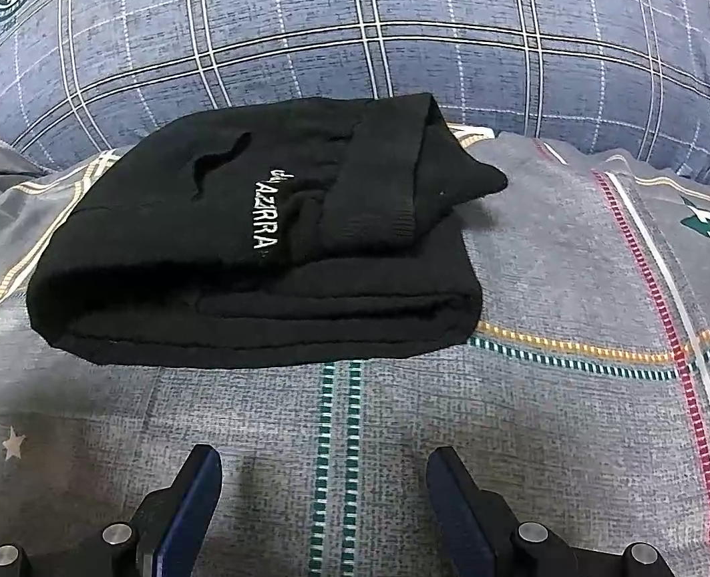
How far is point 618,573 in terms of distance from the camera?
0.058 metres

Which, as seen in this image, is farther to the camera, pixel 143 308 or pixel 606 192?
pixel 606 192

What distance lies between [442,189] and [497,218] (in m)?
0.065

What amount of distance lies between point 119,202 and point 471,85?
34.1 cm

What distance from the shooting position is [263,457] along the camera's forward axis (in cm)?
13.6

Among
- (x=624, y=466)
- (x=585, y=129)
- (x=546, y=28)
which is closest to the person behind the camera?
(x=624, y=466)

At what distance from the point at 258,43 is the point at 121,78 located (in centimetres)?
14.9

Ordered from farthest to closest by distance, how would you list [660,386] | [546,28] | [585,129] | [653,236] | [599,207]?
[585,129]
[546,28]
[599,207]
[653,236]
[660,386]

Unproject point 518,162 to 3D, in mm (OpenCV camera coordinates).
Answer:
(124, -98, 285)

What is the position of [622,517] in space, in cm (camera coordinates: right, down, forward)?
(10.5, 8.1, 11.4)

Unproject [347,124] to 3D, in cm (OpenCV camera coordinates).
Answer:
(-0.3, -9.3, 22.0)

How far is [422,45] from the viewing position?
1.124 feet

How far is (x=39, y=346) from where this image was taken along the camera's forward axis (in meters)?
0.174

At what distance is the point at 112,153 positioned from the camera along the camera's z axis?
0.362m

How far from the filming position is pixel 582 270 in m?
0.199

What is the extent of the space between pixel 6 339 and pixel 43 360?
4.8 cm

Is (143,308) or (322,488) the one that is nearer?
(322,488)

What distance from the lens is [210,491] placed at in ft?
0.305

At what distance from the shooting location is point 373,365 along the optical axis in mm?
160

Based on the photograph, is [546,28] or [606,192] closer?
[606,192]

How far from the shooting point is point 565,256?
0.207 meters

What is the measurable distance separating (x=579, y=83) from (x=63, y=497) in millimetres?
520

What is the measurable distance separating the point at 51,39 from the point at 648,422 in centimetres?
60.2
